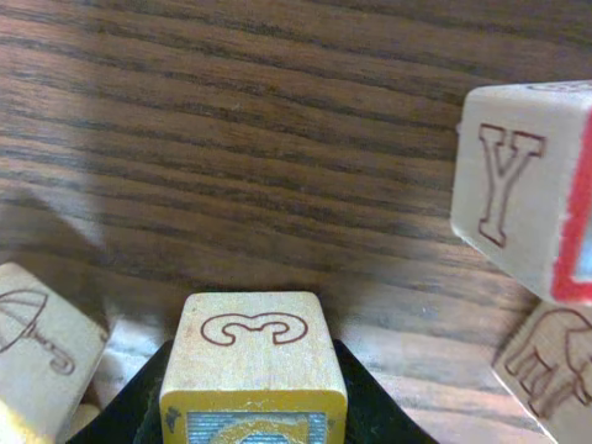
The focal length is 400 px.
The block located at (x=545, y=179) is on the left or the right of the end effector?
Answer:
right
